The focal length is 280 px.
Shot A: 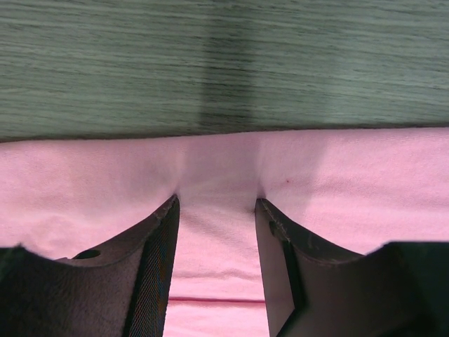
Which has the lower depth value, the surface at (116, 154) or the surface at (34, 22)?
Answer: the surface at (34, 22)
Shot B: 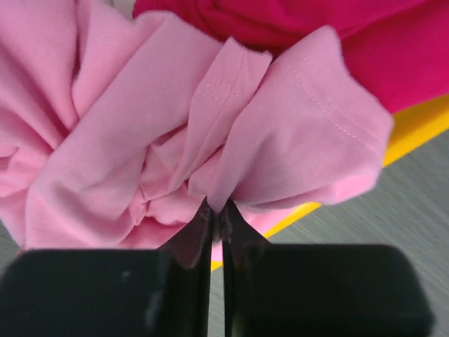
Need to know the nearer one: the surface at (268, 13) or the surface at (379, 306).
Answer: the surface at (379, 306)
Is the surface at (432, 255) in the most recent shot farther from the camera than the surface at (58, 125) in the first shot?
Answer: yes
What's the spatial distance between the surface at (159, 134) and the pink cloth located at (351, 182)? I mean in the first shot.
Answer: 10.0cm
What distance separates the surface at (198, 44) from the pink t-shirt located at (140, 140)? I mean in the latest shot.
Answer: 5.2cm
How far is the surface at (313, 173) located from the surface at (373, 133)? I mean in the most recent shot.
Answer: 3.5cm
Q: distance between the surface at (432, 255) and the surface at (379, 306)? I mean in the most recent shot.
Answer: 32.5cm
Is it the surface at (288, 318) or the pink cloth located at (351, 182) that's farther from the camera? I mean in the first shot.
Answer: the pink cloth located at (351, 182)
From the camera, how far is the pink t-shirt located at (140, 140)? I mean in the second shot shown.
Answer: 13.4cm
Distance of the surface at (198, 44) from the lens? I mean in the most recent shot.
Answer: 12.4cm
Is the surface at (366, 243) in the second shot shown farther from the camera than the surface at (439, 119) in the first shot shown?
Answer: yes
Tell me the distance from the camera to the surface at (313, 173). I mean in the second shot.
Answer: 13.2cm
